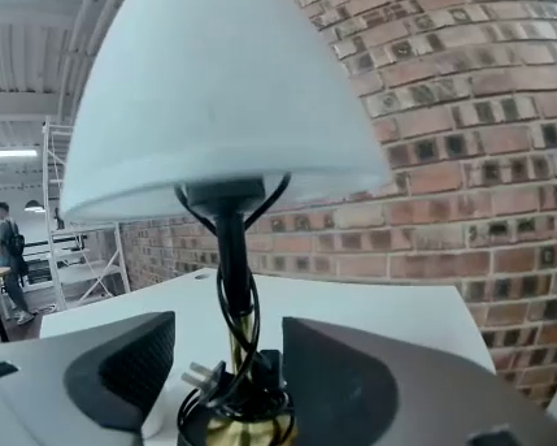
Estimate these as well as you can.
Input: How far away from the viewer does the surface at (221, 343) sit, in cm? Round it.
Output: 28 cm
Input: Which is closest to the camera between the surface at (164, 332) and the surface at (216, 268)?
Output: the surface at (164, 332)
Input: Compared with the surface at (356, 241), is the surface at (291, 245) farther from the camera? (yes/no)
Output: yes
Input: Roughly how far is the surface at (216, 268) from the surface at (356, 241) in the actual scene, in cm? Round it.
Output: 53 cm
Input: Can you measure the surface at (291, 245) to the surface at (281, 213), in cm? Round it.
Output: 9 cm
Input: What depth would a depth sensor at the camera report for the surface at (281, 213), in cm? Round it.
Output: 58 cm
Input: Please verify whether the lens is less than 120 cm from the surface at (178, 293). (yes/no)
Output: yes
